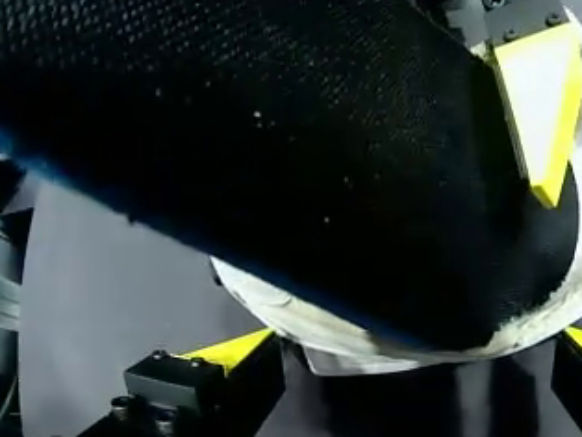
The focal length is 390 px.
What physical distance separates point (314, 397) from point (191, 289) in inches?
3.45

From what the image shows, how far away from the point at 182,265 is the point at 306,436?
113 millimetres

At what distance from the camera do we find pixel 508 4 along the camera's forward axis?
7.9 cm

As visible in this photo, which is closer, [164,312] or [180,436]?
[180,436]

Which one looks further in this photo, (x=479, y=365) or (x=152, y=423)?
(x=479, y=365)

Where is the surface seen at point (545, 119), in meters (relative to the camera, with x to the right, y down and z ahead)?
(0.053, -0.021, 0.069)

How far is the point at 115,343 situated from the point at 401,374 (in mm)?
169

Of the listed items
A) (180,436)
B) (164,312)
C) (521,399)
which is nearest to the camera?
(180,436)

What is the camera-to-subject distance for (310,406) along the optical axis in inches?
6.76

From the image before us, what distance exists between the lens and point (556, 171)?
68 mm

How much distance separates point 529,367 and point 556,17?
147mm

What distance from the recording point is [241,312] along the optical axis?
199 millimetres

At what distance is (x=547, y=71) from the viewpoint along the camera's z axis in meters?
0.070

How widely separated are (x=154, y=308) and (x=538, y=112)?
21.4cm

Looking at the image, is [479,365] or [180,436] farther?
[479,365]

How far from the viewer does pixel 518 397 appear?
141 mm

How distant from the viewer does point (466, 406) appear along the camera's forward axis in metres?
0.148

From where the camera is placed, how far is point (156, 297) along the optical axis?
0.220 m

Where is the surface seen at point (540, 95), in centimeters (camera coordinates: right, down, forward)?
(5.3, -2.8, 7.0)

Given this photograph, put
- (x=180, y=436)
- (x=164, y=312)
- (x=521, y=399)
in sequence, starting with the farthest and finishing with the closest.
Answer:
(x=164, y=312)
(x=521, y=399)
(x=180, y=436)

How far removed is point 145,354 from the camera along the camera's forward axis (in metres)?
0.210

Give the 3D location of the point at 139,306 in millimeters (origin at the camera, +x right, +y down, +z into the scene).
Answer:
(-94, 52, 222)

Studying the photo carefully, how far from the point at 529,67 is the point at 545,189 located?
30 mm
